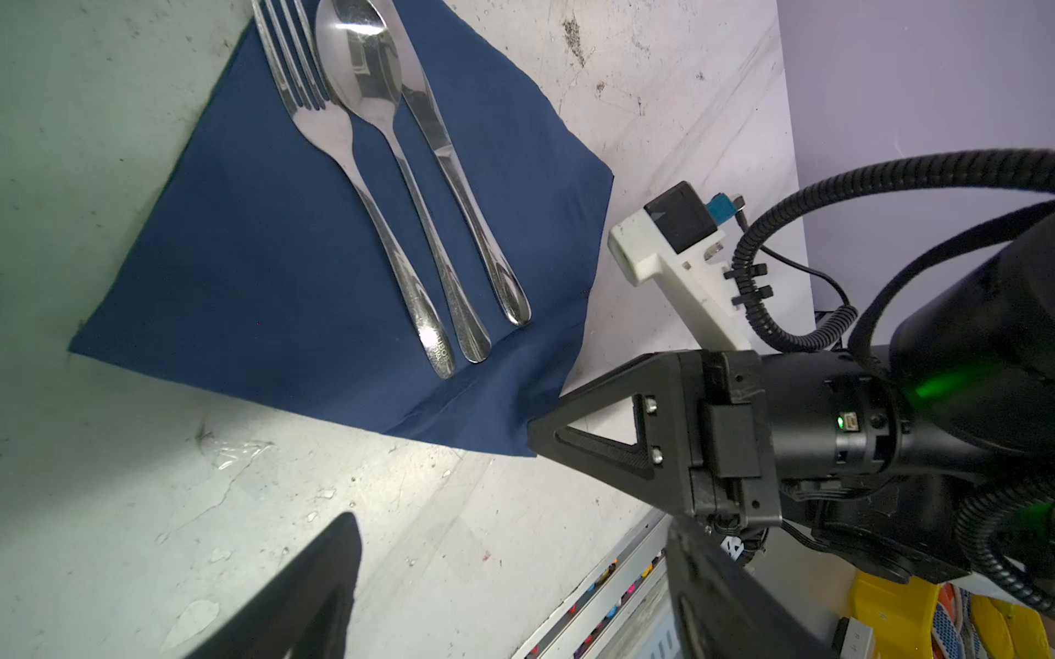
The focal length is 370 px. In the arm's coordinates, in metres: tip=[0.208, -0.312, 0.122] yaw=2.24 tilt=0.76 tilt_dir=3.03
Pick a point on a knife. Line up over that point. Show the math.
Knife: pixel (456, 170)
Where the gripper would land: (393, 445)
Error right in the picture ≈ 0.029 m
Error up in the picture ≈ 0.132 m
Picture right, in the arm's axes = (cos(yaw), sin(yaw)) = (cos(2.24), sin(2.24)) = (-0.620, 0.784)
Picture up, in the arm's axes = (-sin(yaw), cos(yaw)) = (-0.784, -0.620)
Move = error right × picture right + error up × picture up = 0.029 × (-0.620, 0.784) + 0.132 × (-0.784, -0.620) = (-0.121, -0.059) m
Target = tip + move = (0.208, -0.312) + (-0.121, -0.059) = (0.087, -0.371) m
Distance to move = √((-0.121)² + (-0.059)²) = 0.135 m
Lined up before the move (within 0.02 m)? 0.135 ≥ 0.02, so no
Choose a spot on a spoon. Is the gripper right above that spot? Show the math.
Spoon: pixel (366, 74)
Where the gripper would land: (393, 445)
Error right in the picture ≈ -0.017 m
Error up in the picture ≈ 0.161 m
Picture right, in the arm's axes = (cos(yaw), sin(yaw)) = (cos(2.24), sin(2.24)) = (-0.620, 0.784)
Picture up, in the arm's axes = (-sin(yaw), cos(yaw)) = (-0.784, -0.620)
Move = error right × picture right + error up × picture up = -0.017 × (-0.620, 0.784) + 0.161 × (-0.784, -0.620) = (-0.116, -0.113) m
Target = tip + move = (0.208, -0.312) + (-0.116, -0.113) = (0.092, -0.425) m
Distance to move = √((-0.116)² + (-0.113)²) = 0.162 m
Lined up (within 0.02 m)? 0.162 ≥ 0.02, so no
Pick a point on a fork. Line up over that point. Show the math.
Fork: pixel (345, 160)
Where the gripper would land: (393, 445)
Error right in the picture ≈ -0.025 m
Error up in the picture ≈ 0.123 m
Picture right, in the arm's axes = (cos(yaw), sin(yaw)) = (cos(2.24), sin(2.24)) = (-0.620, 0.784)
Picture up, in the arm's axes = (-sin(yaw), cos(yaw)) = (-0.784, -0.620)
Move = error right × picture right + error up × picture up = -0.025 × (-0.620, 0.784) + 0.123 × (-0.784, -0.620) = (-0.081, -0.096) m
Target = tip + move = (0.208, -0.312) + (-0.081, -0.096) = (0.127, -0.408) m
Distance to move = √((-0.081)² + (-0.096)²) = 0.126 m
Lined up before the move (within 0.02 m)? 0.126 ≥ 0.02, so no
